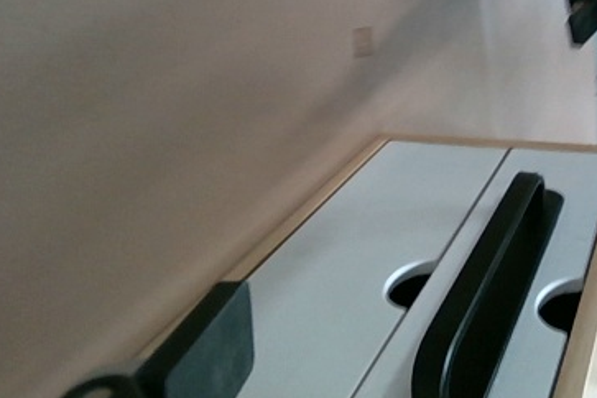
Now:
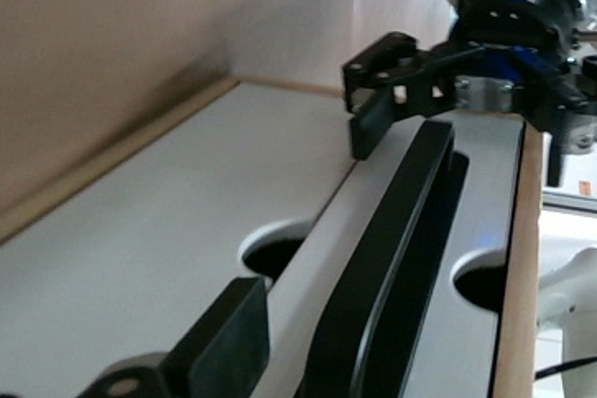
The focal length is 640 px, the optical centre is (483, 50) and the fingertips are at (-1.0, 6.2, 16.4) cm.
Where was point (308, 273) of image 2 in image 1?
[427, 306]
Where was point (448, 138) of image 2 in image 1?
[536, 186]
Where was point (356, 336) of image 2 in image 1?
[442, 357]
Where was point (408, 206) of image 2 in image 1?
[494, 249]
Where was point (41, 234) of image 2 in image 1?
[257, 282]
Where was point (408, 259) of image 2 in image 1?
[491, 293]
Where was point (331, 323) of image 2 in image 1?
[427, 347]
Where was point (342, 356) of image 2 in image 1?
[433, 371]
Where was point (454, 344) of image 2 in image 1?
[530, 359]
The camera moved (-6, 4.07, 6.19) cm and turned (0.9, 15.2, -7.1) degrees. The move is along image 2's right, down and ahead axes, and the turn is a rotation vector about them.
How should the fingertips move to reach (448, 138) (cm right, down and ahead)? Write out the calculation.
Match in image 1: (536, 186)
Lens distortion: small
With the camera's turn undone = (536, 186) rotated by (-0.9, -15.2, 7.1) degrees = (347, 194)
Parallax in x = 347 − 448 = -101 px
Pixels from centre = 347 − 483 = -136 px
Depth = (focal length × move right − pixels from centre × move ahead) / parallax = (640 × (-6) − (-136) × 6.19) / (-101) = (-3840 − (-841.84)) / (-101) = -2998.16 / (-101) = 29.7 cm
Right of the camera = (x − centre x) × depth / focal length = (448 − 483) × 29.7 / 640 = -1.6 cm
Down from the camera = (y − centre y) × depth / focal length = (138 − 50) × 29.7 / 640 = 4.1 cm
Offset = (right, down, depth) − fingertips = (-1.6, 4.1, 29.7) − (-1.0, 6.2, 16.4) = (-0.6, -2.1, 13.3) cm
Between the fingers? no
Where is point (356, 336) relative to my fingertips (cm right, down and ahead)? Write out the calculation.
Match in image 1: (442, 357)
Lens distortion: small
With the camera's turn undone = (442, 357) rotated by (-0.9, -15.2, 7.1) degrees = (221, 370)
Parallax in x = 221 − 356 = -135 px
Pixels from centre = 221 − 483 = -262 px
Depth = (focal length × move right − pixels from centre × move ahead) / parallax = (640 × (-6) − (-262) × 6.19) / (-135) = (-3840 − (-1621.78)) / (-135) = -2218.22 / (-135) = 16.4 cm
Right of the camera = (x − centre x) × depth / focal length = (356 − 483) × 16.4 / 640 = -3.3 cm
Down from the camera = (y − centre y) × depth / focal length = (336 − 50) × 16.4 / 640 = 7.3 cm
Offset = (right, down, depth) − fingertips = (-3.3, 7.3, 16.4) − (-1.0, 6.2, 16.4) = (-2.3, 1.1, 0.0) cm
Between the fingers? maybe
